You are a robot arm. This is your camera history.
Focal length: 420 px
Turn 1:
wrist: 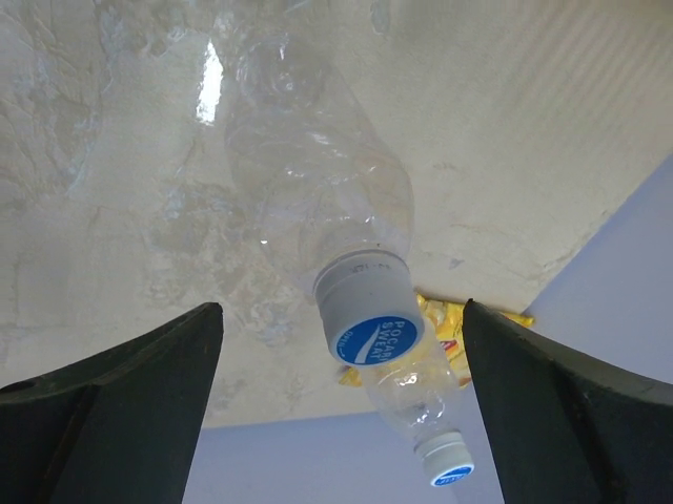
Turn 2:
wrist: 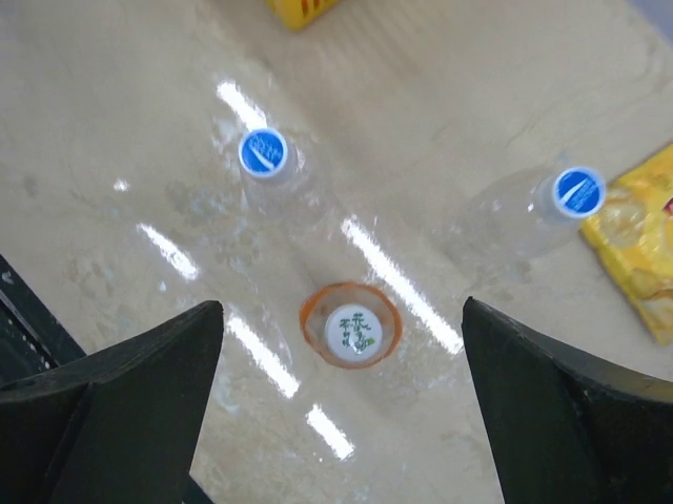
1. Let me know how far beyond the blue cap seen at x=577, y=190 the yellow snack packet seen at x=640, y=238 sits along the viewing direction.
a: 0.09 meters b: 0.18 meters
b
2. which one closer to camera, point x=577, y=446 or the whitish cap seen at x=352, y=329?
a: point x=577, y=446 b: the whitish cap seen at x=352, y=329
a
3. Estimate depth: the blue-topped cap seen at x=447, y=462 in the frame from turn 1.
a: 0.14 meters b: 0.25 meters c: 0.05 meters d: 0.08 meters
b
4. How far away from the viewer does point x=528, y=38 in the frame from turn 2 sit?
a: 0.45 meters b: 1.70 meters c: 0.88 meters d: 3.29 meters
a
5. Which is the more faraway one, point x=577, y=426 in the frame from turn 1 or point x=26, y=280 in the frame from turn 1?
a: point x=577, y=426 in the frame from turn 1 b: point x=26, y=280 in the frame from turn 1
b
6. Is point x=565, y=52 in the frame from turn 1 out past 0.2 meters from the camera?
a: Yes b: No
a
